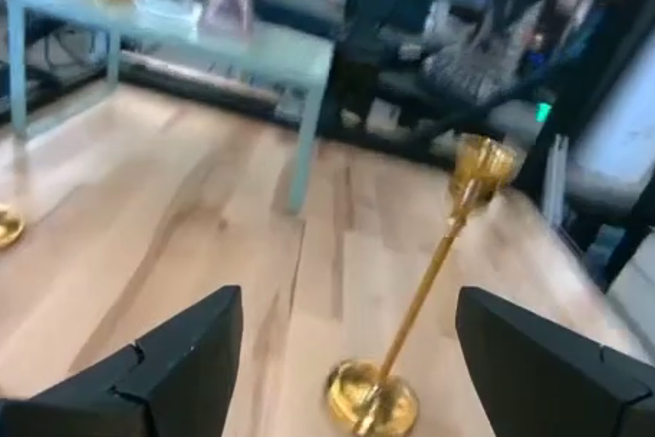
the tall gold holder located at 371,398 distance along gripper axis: 14 cm.
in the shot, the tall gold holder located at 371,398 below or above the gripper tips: Below.
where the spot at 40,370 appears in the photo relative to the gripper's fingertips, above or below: Below.
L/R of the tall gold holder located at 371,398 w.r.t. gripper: Right.
